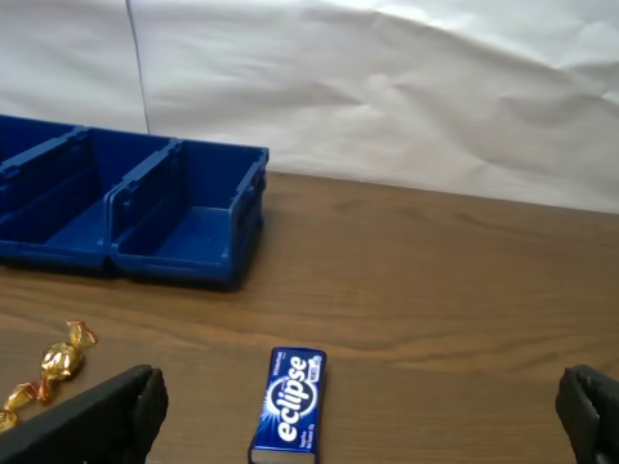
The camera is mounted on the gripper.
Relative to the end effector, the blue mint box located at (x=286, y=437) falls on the left.
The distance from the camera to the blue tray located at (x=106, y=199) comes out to 33.0 cm.
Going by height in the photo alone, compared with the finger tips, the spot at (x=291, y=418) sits lower.
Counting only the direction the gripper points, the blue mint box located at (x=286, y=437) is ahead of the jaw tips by 7.9 cm.
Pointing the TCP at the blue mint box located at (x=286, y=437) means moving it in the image down.
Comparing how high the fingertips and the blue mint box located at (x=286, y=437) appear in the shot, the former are higher.
